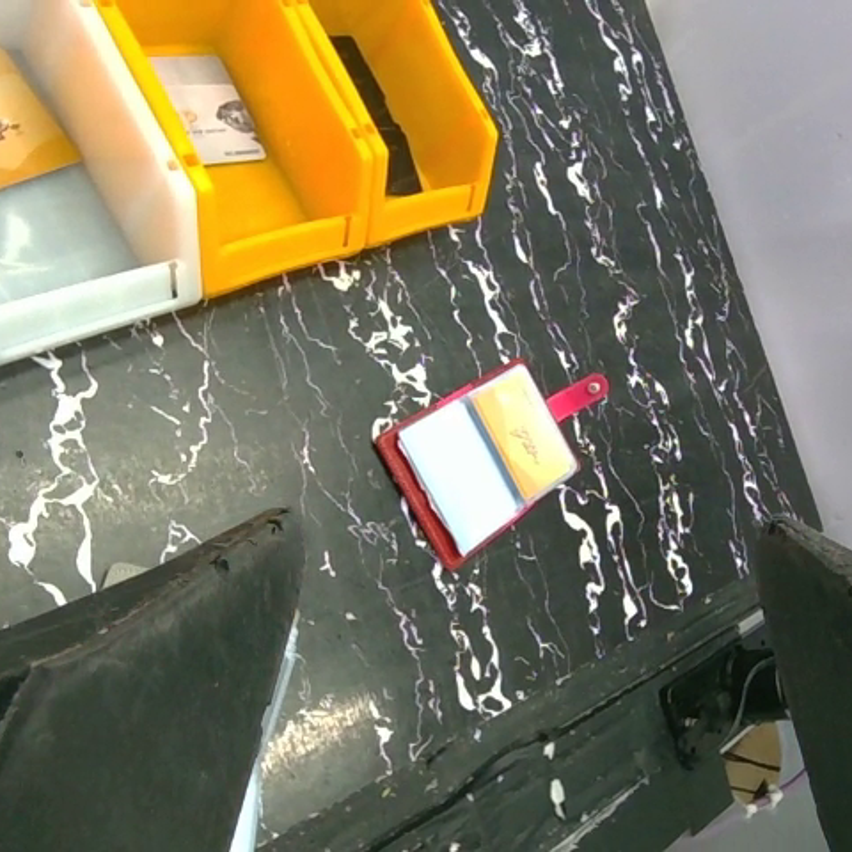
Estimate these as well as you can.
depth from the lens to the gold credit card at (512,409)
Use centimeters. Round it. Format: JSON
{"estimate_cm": 58}
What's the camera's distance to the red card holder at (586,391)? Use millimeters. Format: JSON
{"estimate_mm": 659}
